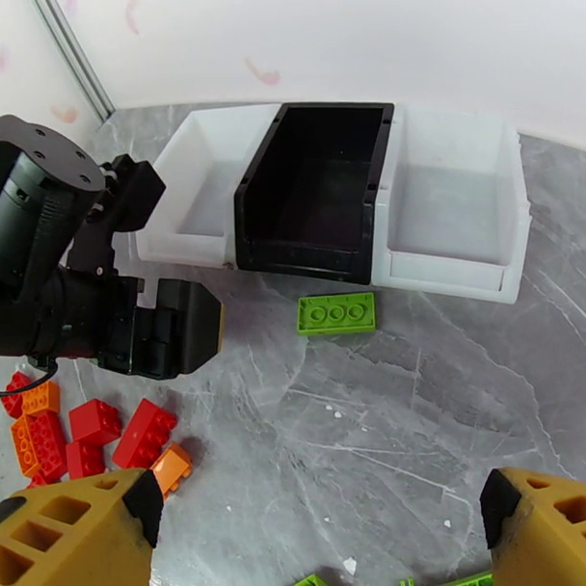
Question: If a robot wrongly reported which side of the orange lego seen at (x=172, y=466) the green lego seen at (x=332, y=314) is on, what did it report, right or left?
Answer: Left.

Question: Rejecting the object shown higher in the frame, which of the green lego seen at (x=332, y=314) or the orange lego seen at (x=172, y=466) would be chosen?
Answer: The orange lego.

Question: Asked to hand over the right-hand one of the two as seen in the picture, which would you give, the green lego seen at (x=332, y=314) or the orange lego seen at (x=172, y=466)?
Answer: The green lego.

